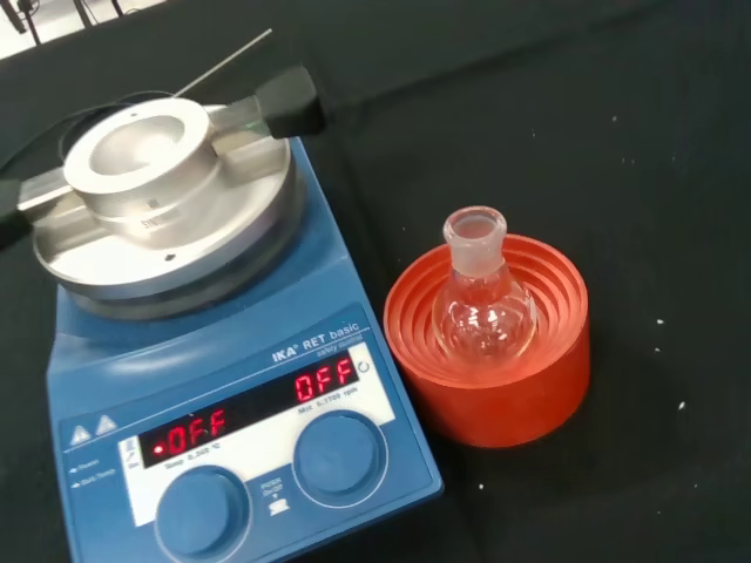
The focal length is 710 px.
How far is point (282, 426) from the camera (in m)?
0.32
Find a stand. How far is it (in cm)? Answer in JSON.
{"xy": [493, 358], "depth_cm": 33.1}
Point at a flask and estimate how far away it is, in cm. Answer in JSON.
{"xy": [480, 307], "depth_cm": 32.1}
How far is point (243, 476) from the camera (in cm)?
31.0
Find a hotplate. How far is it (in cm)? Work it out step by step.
Location: (200, 353)
Endpoints: (49, 397), (357, 273)
Span in the image = sqrt((357 - 49)**2 + (397 - 273)**2) = 332 px
Actual span ~ 15.7 cm
Distance = focal length * actual span / span in the image = 710 * 15.7 / 332 = 33.6 cm
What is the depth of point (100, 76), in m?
0.69
